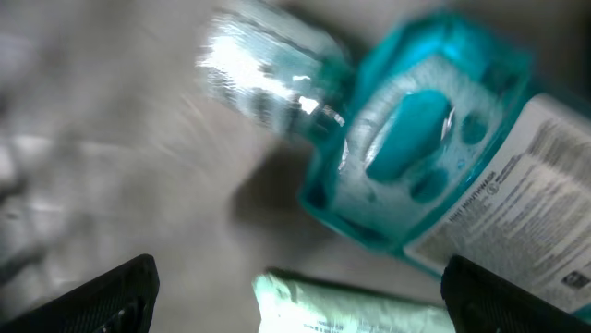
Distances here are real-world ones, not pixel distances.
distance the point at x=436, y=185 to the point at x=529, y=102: 0.032 metres
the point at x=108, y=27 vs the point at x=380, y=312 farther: the point at x=380, y=312
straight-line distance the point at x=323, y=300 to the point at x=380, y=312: 0.026 metres
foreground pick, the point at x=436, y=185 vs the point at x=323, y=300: the point at x=436, y=185
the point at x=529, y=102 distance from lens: 0.077 metres
